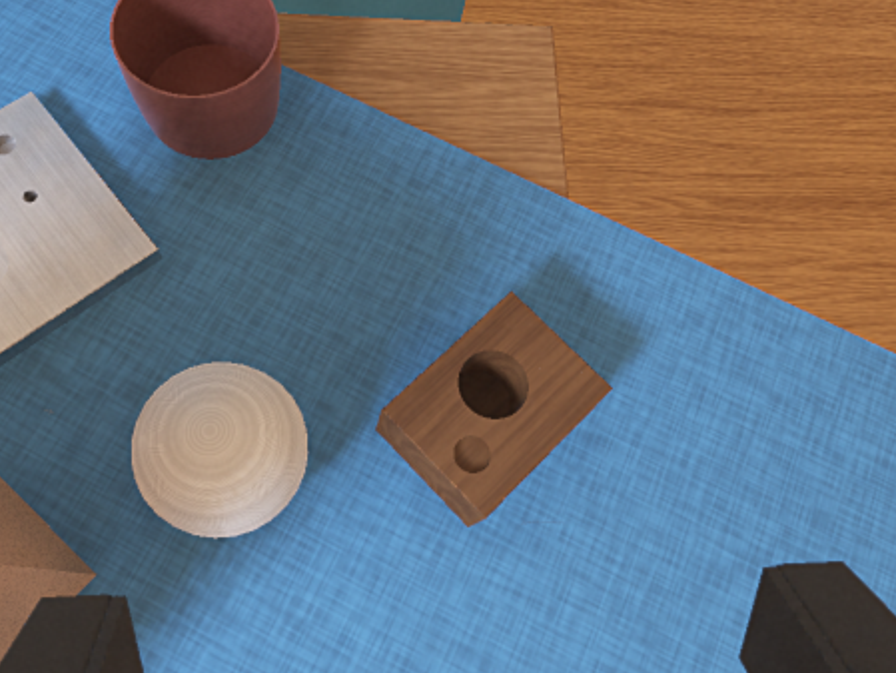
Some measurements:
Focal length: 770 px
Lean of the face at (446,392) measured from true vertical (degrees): 90°
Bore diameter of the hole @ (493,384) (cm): 3cm
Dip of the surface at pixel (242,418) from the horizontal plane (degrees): 22°
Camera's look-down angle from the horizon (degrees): 69°
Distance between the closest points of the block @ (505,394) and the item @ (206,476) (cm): 3cm
